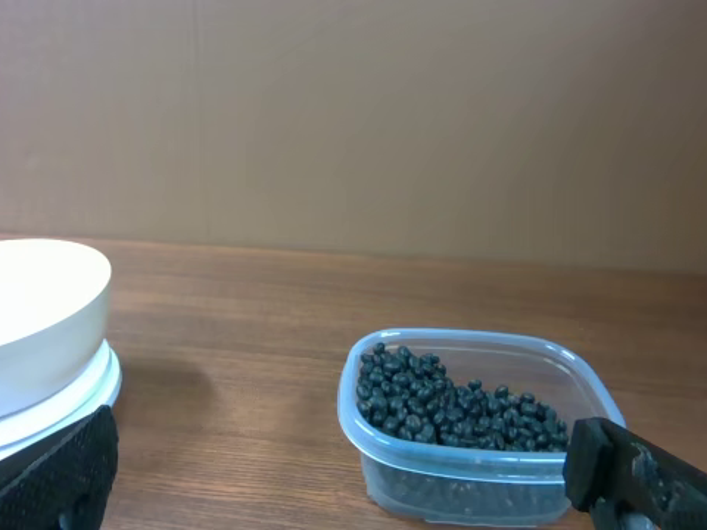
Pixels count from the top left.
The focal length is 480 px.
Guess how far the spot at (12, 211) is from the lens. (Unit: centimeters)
64.1 cm

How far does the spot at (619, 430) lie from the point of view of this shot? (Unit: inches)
3.3 in

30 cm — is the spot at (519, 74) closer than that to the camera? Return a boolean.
false

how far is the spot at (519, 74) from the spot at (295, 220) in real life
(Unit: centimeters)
31.7 cm

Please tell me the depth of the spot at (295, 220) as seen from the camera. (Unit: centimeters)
62.5 cm

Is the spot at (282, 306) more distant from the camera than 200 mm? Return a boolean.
true

